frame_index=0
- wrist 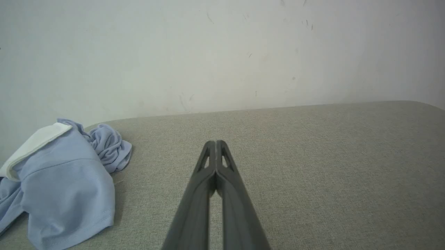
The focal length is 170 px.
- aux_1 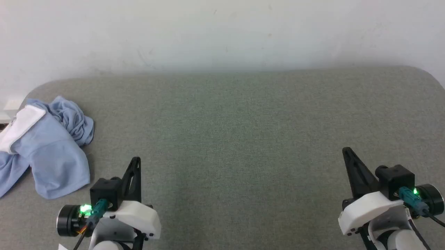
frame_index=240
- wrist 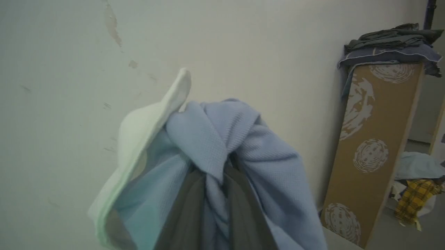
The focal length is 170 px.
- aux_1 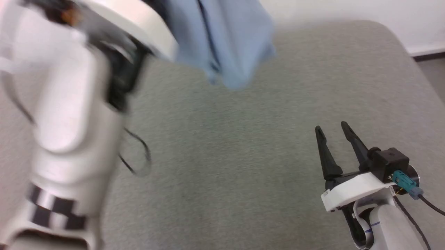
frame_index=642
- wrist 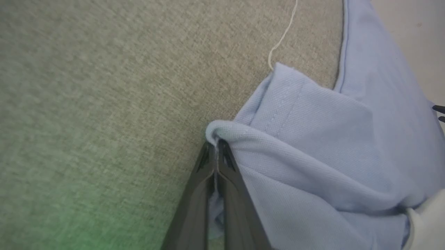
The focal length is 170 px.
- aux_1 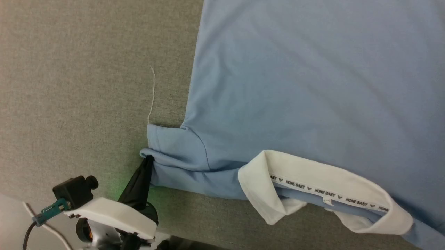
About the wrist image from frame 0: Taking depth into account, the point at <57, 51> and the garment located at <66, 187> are forty-nine centimetres apart.
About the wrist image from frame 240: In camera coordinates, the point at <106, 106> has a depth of thirty-three centimetres.
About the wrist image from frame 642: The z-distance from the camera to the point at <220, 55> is nine centimetres.
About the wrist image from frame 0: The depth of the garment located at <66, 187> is twenty-two centimetres.
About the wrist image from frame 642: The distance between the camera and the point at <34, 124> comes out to six centimetres.
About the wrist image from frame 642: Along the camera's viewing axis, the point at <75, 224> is seven centimetres out.
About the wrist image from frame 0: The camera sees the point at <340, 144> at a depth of thirty-two centimetres.
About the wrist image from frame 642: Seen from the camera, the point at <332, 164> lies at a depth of twelve centimetres.
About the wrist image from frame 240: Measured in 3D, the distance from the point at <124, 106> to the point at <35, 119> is fourteen centimetres.
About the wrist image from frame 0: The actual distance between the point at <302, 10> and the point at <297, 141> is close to thirty-eight centimetres.
